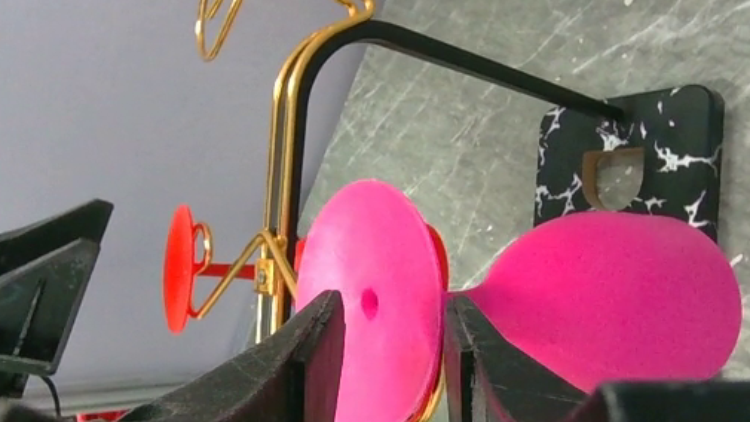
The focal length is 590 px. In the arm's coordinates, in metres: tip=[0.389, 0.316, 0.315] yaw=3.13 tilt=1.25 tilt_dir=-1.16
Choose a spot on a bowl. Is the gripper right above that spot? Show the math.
Bowl: pixel (614, 302)
Spot straight below the gripper: (614, 305)
Error right in the picture: about -0.001 m
Error up in the picture: about 0.001 m
Picture right, in the arm's axes = (cos(yaw), sin(yaw)) = (cos(3.13), sin(3.13)) = (-1.000, 0.012)
Picture up, in the arm's axes = (-sin(yaw), cos(yaw)) = (-0.012, -1.000)
Move = error right * picture right + error up * picture up = -0.001 * (-1.000, 0.012) + 0.001 * (-0.012, -1.000) = (0.001, -0.001) m
New position = tip + move = (0.389, 0.316) + (0.001, -0.001) = (0.390, 0.315) m
Distance to move = sqrt(0.001^2 + (-0.001)^2) = 0.001 m
Lined up (within 0.02 m)? 0.001 < 0.02, so yes
